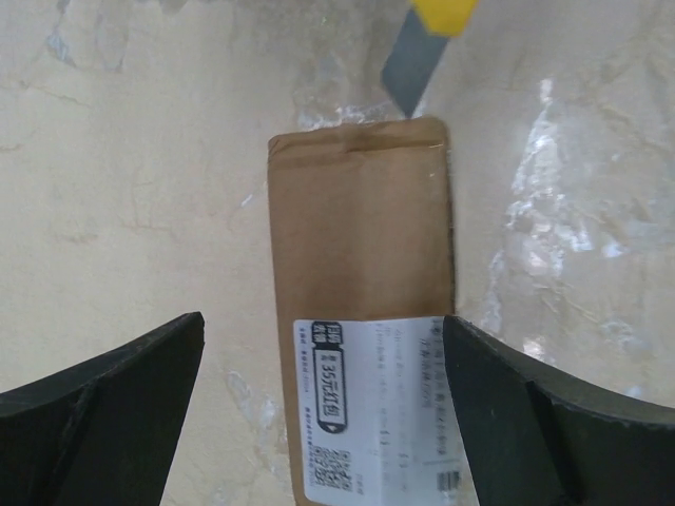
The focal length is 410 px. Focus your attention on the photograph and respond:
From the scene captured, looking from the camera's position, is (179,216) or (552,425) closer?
(552,425)

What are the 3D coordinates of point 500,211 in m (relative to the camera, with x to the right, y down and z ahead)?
(0.084, -0.024, 0.220)

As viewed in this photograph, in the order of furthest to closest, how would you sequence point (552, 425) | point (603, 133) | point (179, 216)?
point (179, 216) → point (603, 133) → point (552, 425)

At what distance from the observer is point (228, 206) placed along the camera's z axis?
24.6 centimetres

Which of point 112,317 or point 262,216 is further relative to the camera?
point 112,317

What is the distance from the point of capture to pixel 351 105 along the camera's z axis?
0.754 ft

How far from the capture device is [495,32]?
0.704 feet

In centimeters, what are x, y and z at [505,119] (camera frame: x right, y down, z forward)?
(8.6, -7.2, 21.7)

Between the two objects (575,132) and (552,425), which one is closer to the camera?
(552,425)

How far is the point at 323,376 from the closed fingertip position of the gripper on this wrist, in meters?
0.03

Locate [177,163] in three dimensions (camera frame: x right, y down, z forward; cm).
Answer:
(-10.2, -5.6, 25.0)

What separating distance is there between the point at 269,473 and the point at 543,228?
21.7 centimetres

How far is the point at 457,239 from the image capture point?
0.738 ft

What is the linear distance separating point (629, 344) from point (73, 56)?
1.205ft

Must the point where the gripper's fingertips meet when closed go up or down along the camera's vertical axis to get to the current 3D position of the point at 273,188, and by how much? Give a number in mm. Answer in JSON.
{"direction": "up", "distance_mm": 51}

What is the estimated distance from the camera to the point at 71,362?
27.2cm

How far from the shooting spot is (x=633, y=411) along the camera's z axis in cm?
6.7

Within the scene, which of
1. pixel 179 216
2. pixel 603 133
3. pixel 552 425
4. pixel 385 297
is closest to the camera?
pixel 552 425

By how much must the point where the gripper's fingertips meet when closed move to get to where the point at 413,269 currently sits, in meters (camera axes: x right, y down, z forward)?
(0.034, -0.020, 0.003)

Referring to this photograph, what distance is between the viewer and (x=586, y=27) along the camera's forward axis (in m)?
0.21

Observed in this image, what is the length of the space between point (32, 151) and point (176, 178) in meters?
0.11

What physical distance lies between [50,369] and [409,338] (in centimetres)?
25.9

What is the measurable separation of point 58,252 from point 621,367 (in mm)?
345

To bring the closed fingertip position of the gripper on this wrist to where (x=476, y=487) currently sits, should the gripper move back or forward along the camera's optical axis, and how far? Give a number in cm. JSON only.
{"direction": "back", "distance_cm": 3.7}

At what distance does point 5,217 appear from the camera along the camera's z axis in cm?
27.3

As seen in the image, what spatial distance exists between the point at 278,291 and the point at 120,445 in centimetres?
8.0

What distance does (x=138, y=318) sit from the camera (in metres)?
0.26
